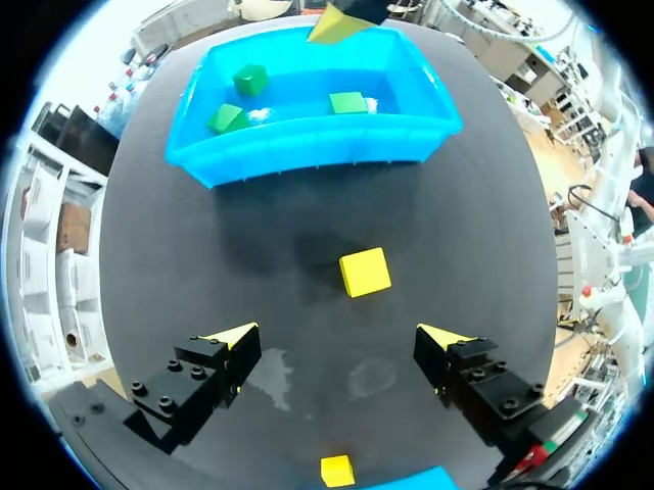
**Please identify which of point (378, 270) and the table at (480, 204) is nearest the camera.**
point (378, 270)

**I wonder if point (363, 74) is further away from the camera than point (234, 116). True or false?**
true

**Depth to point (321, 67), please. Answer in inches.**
7.8

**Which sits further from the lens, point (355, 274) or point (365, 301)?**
point (365, 301)

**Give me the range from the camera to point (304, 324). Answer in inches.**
6.9

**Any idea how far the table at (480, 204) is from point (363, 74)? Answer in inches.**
8.5

